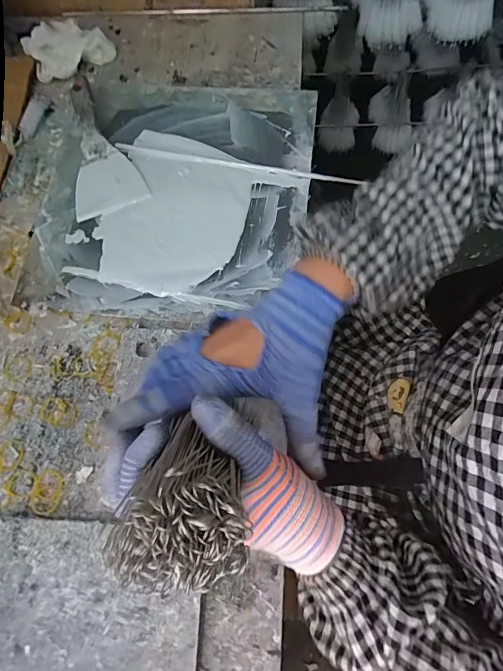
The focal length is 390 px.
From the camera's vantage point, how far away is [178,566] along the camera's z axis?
16.5cm

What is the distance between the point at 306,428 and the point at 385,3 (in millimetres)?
838

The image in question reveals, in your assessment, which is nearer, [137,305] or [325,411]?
[137,305]

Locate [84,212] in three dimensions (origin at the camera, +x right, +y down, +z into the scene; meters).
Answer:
(-0.210, -0.155, 0.490)

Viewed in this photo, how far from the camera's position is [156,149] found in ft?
1.673

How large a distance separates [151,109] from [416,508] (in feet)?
1.943

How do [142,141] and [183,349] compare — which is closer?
[183,349]

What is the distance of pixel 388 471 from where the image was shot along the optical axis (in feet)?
1.405

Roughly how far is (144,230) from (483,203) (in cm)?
36.0

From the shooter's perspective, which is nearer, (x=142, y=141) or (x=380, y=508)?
(x=380, y=508)

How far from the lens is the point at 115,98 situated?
0.540 m

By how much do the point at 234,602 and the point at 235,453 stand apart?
0.232m

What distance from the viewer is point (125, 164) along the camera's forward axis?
1.637 ft

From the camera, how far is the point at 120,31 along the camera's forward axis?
57.9cm

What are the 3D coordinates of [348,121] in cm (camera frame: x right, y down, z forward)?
(28.2, -62.3, 113.4)

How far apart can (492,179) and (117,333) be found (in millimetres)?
391

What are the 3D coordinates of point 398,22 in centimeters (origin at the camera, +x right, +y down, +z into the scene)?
(27.8, -59.2, 73.7)

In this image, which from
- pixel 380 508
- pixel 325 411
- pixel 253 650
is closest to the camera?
pixel 253 650

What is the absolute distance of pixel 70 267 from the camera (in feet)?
1.542

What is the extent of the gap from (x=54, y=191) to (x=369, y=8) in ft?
2.226

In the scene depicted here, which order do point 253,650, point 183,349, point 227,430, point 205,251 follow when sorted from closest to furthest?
point 227,430 → point 183,349 → point 253,650 → point 205,251

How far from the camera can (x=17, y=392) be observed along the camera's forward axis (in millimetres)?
435

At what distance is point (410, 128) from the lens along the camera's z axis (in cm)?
98.2
